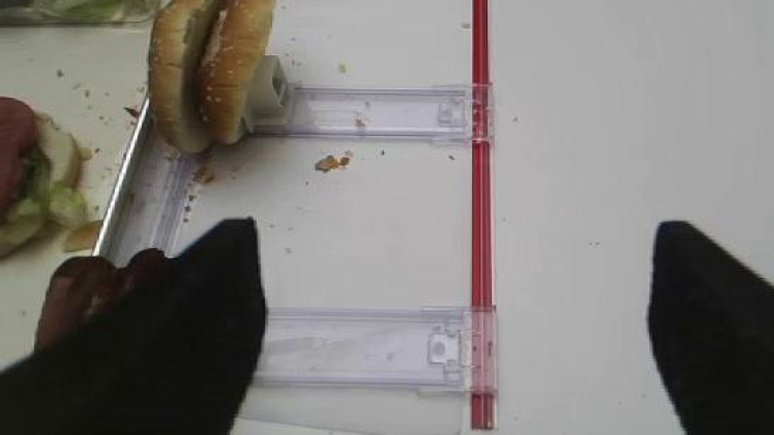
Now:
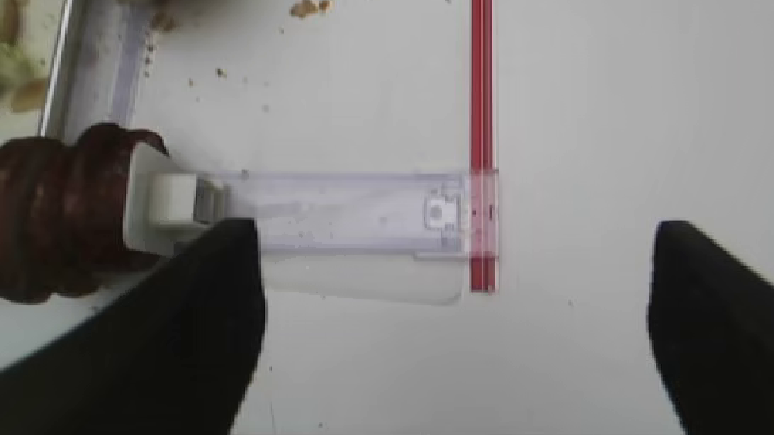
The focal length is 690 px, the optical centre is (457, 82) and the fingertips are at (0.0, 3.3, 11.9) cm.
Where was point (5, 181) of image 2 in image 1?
[69, 286]
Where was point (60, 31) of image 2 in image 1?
[120, 171]
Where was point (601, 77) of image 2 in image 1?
[587, 225]
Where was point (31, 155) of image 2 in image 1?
[91, 268]
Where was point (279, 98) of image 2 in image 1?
[301, 242]
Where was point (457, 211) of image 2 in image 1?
[458, 347]
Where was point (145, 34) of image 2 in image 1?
[188, 186]
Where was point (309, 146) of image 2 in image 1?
[325, 285]
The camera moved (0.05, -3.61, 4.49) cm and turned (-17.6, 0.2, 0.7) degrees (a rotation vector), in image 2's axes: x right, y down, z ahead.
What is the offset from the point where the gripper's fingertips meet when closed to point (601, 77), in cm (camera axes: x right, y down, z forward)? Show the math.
In image 1: (587, 225)
Lens distortion: small
Without the rotation = (587, 225) rotated by (17.6, -0.2, -0.7) degrees = (583, 9)
Disparity in y = 9 - 77 = -68 px
Pixels from centre = 9 - 82 = -73 px
Depth = (focal length * move down - pixels from centre * move ahead) / disparity = (690 * (-3.61) - (-73) * 4.49) / (-68) = (-2490.9 - (-327.77)) / (-68) = -2163.13 / (-68) = 31.8 cm
Right of the camera = (x - centre x) * depth / focal length = (601 - 457) * 31.8 / 690 = 6.6 cm
Down from the camera = (y - centre y) * depth / focal length = (77 - 82) * 31.8 / 690 = -0.2 cm
From the fingertips = (right, down, depth) - fingertips = (6.6, -0.2, 31.8) - (0.0, 3.3, 11.9) = (6.6, -3.5, 19.9) cm
Would the fingertips close on that exact spot? no
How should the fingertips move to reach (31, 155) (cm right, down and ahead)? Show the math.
In image 1: (91, 268)
Lens distortion: small
Without the rotation = (91, 268) rotated by (17.6, -0.2, -0.7) degrees = (102, 56)
Disparity in y = 56 - 155 = -99 px
Pixels from centre = 56 - 82 = -26 px
Depth = (focal length * move down - pixels from centre * move ahead) / disparity = (690 * (-3.61) - (-26) * 4.49) / (-99) = (-2490.9 - (-116.74)) / (-99) = -2374.16 / (-99) = 24.0 cm
Right of the camera ~ -14.7 cm
Down from the camera ~ 2.5 cm
From the fingertips = (right, down, depth) - fingertips = (-14.7, 2.5, 24.0) - (0.0, 3.3, 11.9) = (-14.7, -0.8, 12.1) cm
Would the fingertips close on that exact spot? no
